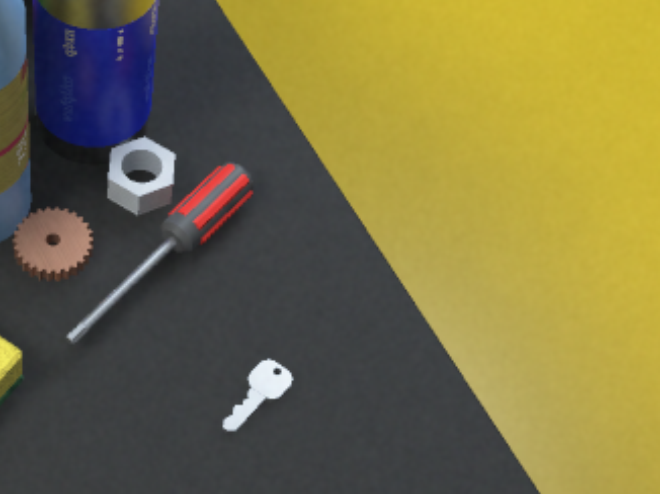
* **viewer distance to the nut seen at x=140, y=160:** 796 millimeters
* **the key seen at x=260, y=393 distance from lens:** 737 millimeters
* **deeper of the spot at x=495, y=201 and the spot at x=258, y=71:** the spot at x=495, y=201
* **distance from camera to the gear seen at x=53, y=256:** 758 millimeters
